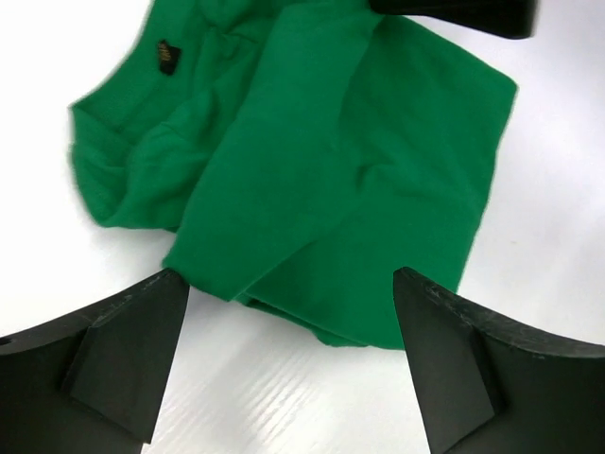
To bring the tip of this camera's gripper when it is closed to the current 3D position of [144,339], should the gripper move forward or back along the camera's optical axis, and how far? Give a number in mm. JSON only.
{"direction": "back", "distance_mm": 41}

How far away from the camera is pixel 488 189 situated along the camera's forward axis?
0.813 ft

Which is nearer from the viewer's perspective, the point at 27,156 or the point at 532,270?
the point at 27,156

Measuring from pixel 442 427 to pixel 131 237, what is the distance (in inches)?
7.22

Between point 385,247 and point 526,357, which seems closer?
point 526,357

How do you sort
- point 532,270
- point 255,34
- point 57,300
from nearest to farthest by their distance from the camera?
point 57,300
point 255,34
point 532,270

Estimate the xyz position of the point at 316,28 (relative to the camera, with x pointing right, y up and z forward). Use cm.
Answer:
(0.6, 10.5, 18.9)

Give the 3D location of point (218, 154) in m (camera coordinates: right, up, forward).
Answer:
(-0.039, 0.035, 0.167)

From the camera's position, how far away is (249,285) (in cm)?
16.0

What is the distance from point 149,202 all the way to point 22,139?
0.09 meters

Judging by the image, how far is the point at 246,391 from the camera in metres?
0.22

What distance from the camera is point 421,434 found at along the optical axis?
24.7 centimetres

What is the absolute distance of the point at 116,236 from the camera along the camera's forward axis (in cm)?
20.9

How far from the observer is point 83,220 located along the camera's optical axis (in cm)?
20.5

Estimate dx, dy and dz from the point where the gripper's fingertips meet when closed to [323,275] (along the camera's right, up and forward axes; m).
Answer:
(0.016, -0.007, 0.048)

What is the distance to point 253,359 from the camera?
0.733ft

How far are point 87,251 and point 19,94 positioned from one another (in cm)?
9.4

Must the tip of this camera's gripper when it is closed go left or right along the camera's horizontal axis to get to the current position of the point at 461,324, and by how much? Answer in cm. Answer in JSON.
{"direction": "right", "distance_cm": 4.3}

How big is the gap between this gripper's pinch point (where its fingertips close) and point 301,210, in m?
0.04

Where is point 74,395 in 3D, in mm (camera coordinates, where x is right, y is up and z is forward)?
(-48, -34, 76)

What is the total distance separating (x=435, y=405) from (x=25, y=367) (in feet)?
0.32

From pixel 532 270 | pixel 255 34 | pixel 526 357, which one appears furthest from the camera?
pixel 532 270

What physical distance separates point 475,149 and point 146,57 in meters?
0.21

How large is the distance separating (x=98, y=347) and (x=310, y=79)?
0.15m

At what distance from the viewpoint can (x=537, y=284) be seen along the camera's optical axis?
28.0 cm

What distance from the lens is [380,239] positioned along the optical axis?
21.2cm
